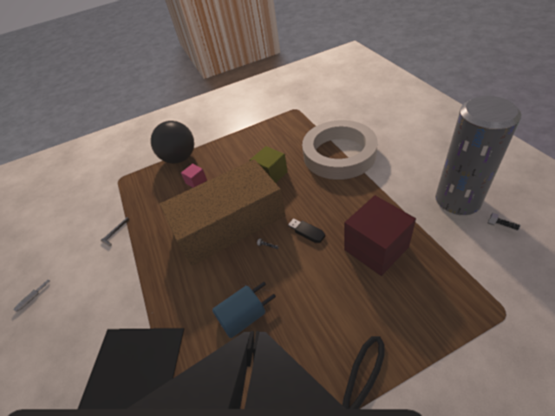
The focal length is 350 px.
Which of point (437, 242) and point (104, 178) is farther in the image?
point (104, 178)

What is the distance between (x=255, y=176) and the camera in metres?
0.441

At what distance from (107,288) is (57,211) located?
0.191m

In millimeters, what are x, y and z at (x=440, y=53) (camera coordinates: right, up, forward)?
(1015, 966, 2173)

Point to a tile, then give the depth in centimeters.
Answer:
[131,367], 35.2 centimeters

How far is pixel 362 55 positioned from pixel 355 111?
20.4 centimetres

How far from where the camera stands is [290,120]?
0.603 metres

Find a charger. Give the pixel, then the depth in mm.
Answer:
(240, 309), 352 mm

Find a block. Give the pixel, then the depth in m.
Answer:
(271, 163), 0.478 m

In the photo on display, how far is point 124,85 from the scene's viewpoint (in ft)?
8.136

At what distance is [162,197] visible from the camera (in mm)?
517

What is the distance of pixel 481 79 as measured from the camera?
1925 millimetres

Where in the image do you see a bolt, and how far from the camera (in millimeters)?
(262, 242), 428 millimeters

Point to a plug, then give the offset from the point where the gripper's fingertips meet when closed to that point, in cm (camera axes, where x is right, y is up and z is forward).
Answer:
(307,230), offset (4.6, 2.6, 28.5)

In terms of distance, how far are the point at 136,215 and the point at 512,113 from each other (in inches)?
18.40

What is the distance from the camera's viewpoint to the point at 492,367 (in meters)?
0.309

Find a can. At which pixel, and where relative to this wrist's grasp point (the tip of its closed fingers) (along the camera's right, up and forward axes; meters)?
(476,152), offset (0.209, 0.110, 0.205)

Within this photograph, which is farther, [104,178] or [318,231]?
[104,178]

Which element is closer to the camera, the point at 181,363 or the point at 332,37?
the point at 181,363

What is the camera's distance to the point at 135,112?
2.207 meters

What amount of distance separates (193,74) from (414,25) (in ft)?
5.254

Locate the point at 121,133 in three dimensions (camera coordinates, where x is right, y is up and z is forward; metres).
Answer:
(-0.291, 0.140, 0.650)

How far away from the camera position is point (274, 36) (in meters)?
2.383
